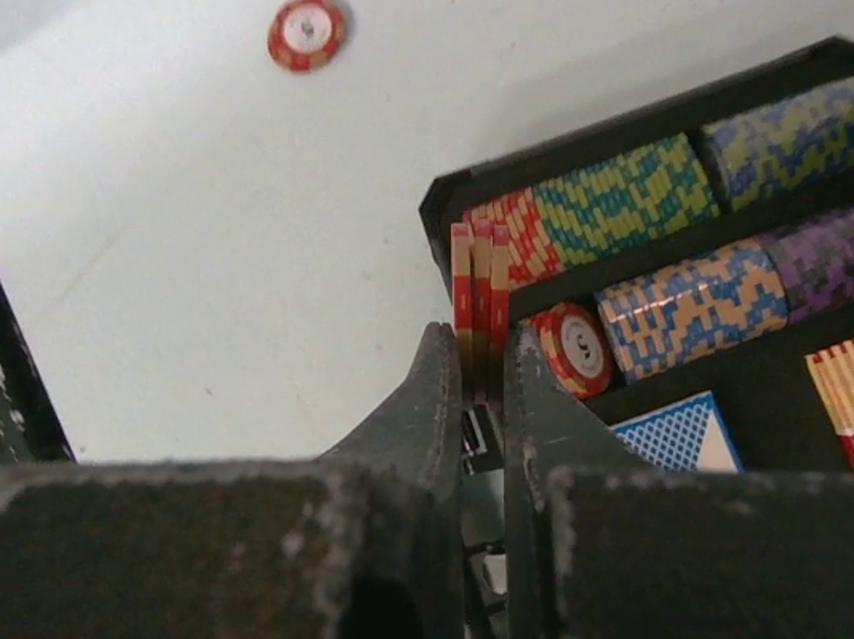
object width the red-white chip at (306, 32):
1.8 inches
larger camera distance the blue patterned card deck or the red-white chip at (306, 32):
the red-white chip
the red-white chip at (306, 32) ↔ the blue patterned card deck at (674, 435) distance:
10.8 inches
